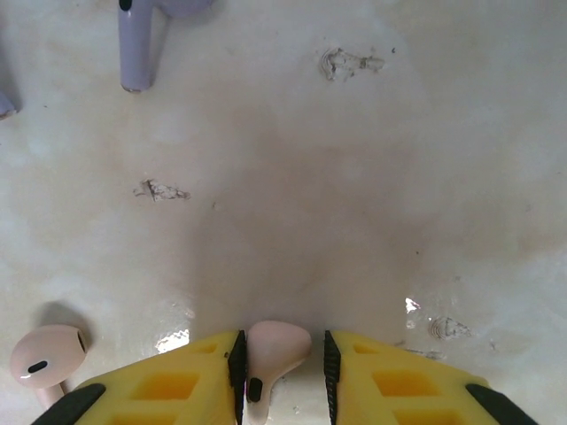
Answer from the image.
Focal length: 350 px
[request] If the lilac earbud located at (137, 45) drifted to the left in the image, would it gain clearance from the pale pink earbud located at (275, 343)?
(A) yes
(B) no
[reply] (A)
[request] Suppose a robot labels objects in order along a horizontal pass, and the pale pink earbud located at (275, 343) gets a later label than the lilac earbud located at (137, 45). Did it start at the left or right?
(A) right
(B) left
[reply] (B)
